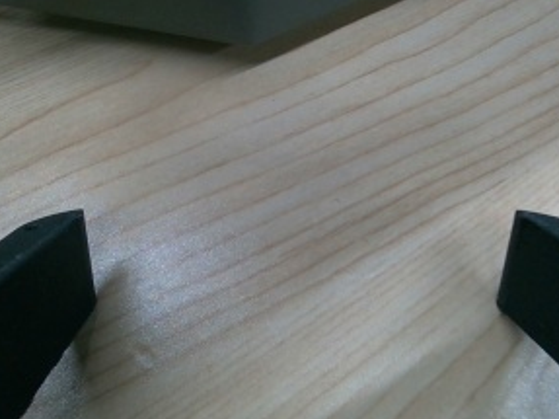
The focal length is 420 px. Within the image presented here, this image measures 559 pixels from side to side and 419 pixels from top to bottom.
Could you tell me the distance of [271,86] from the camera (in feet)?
0.34

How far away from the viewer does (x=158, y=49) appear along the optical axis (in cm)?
10.7

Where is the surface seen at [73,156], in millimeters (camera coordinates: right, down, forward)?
(-46, -12, 91)

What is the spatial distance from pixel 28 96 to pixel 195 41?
0.04 metres

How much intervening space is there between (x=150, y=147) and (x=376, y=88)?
56 mm

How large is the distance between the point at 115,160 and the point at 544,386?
9.3 centimetres

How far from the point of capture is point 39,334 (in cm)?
5.8

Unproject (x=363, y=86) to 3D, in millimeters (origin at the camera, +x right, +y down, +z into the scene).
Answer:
(20, -30, 105)

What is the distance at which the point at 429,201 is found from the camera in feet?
0.30

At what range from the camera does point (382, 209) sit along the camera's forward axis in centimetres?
9.0

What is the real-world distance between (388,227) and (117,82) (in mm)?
73

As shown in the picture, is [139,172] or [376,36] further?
[376,36]

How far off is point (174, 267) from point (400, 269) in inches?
1.73

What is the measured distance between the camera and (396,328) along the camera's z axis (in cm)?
7.9

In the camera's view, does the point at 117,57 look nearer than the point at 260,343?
No

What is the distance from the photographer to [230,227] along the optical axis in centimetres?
8.6

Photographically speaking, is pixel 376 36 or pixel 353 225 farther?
pixel 376 36

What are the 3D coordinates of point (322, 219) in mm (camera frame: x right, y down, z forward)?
(9, 2, 88)

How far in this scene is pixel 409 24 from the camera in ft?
0.38

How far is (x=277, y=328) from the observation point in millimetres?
78

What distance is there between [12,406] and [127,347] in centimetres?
2.3
